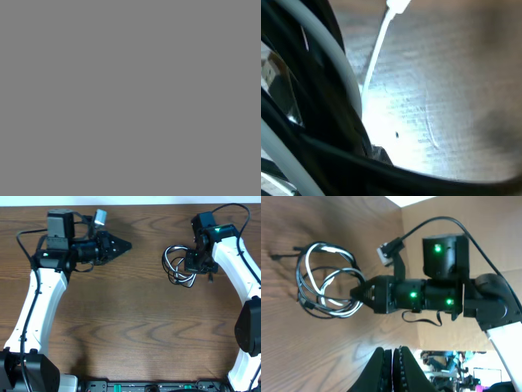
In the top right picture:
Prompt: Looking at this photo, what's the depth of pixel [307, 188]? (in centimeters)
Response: 6.9

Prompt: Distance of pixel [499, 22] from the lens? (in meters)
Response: 0.182

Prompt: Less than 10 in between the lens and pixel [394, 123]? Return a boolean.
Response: true

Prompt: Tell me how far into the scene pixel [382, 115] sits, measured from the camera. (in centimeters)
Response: 20.3

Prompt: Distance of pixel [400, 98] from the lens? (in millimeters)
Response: 199

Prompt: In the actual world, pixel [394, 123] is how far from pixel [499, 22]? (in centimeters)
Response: 8.4

